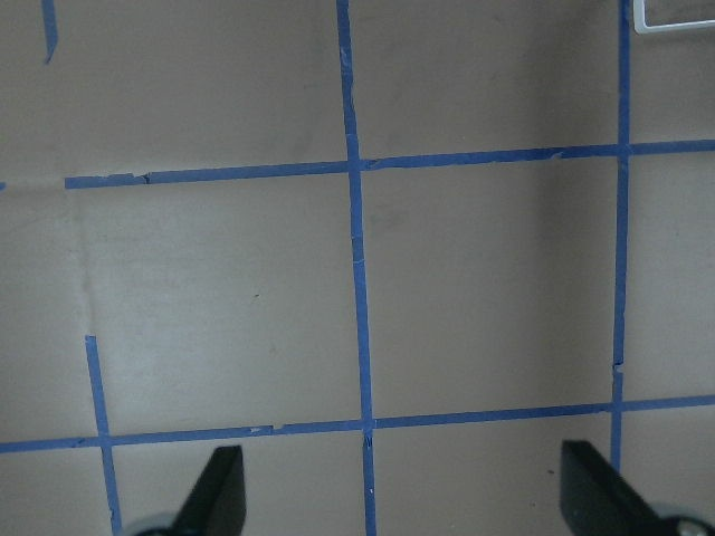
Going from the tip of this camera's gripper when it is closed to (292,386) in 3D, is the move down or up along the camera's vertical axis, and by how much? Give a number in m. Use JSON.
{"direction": "down", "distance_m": 0.053}

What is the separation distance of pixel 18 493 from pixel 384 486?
0.351m

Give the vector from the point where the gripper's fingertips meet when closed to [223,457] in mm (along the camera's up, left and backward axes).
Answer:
(7, 48, 21)

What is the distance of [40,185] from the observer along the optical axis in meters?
0.448

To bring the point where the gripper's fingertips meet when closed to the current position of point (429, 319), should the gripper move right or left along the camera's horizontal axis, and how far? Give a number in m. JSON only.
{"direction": "right", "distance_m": 0.052}

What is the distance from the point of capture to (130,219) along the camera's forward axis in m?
0.455

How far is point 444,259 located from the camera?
0.468 m

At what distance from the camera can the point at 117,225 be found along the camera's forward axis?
455 mm

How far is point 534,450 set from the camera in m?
0.500

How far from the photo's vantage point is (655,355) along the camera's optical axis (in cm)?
48.8

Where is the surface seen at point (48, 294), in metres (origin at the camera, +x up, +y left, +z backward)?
(-0.023, 0.278, -0.463)

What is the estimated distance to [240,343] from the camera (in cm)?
47.6

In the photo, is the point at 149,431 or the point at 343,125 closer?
the point at 343,125

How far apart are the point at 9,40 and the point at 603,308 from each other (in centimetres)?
56.7

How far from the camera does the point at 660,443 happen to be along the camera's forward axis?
50.2cm

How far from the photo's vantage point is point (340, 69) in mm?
440

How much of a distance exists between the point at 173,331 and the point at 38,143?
19.7cm

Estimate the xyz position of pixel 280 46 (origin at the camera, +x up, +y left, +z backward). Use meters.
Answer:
(0.186, 0.066, -0.436)

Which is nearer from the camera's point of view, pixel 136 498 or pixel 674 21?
pixel 674 21

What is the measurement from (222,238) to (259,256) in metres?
0.036

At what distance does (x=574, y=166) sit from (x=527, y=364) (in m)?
0.185

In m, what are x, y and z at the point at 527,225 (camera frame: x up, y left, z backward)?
(0.039, -0.150, -0.465)

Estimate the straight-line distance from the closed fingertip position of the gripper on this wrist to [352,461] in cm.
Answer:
36.1

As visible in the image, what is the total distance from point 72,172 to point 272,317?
213 mm

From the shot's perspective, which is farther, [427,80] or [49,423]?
[49,423]
